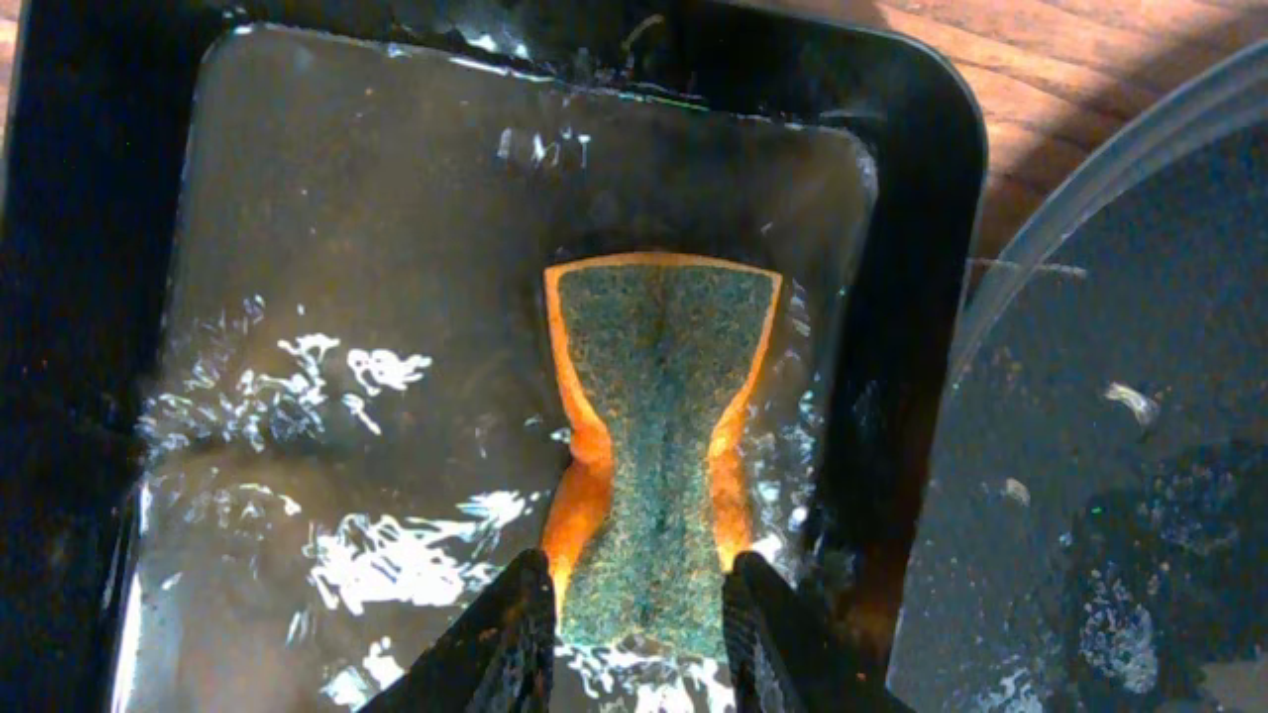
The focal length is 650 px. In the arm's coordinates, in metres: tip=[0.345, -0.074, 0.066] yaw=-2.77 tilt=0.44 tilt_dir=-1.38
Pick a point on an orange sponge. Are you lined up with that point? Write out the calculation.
Orange sponge: pixel (664, 418)
Where the gripper would land: (621, 514)
Offset right in the picture ≈ 0.009 m
Offset up in the picture ≈ 0.020 m
Picture right, in the arm's axes = (cos(yaw), sin(yaw)) = (cos(-2.77), sin(-2.77)) = (-0.932, -0.363)
Picture up, in the arm's axes = (-sin(yaw), cos(yaw)) = (0.363, -0.932)
Move = offset right * picture right + offset up * picture up = 0.009 * (-0.932, -0.363) + 0.020 * (0.363, -0.932) = (-0.001, -0.022) m
Goal = tip + move = (0.345, -0.074) + (-0.001, -0.022) = (0.344, -0.096) m
Distance to move = sqrt((-0.001)^2 + (-0.022)^2) = 0.022 m
Lined up (within 0.02 m)? 0.022 >= 0.02, so no
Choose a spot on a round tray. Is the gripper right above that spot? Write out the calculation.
Round tray: pixel (1120, 446)
Where the gripper would land: (621, 514)
Offset right in the picture ≈ 0.138 m
Offset up in the picture ≈ 0.007 m
Picture right, in the arm's axes = (cos(yaw), sin(yaw)) = (cos(-2.77), sin(-2.77)) = (-0.932, -0.363)
Picture up, in the arm's axes = (-sin(yaw), cos(yaw)) = (0.363, -0.932)
Move = offset right * picture right + offset up * picture up = 0.138 * (-0.932, -0.363) + 0.007 * (0.363, -0.932) = (-0.126, -0.057) m
Goal = tip + move = (0.345, -0.074) + (-0.126, -0.057) = (0.219, -0.131) m
Distance to move = sqrt((-0.126)^2 + (-0.057)^2) = 0.138 m
Lined up (within 0.02 m)? 0.138 >= 0.02, so no
